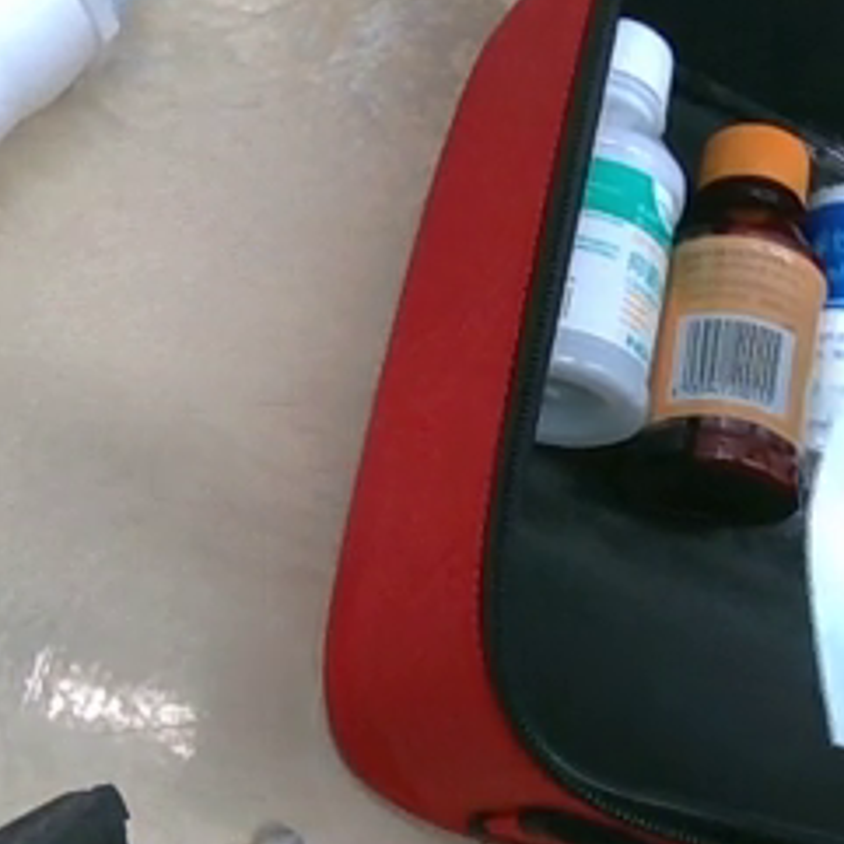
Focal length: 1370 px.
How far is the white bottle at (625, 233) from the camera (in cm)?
33.8
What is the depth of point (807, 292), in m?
0.334
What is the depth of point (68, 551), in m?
0.287
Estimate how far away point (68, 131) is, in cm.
30.1
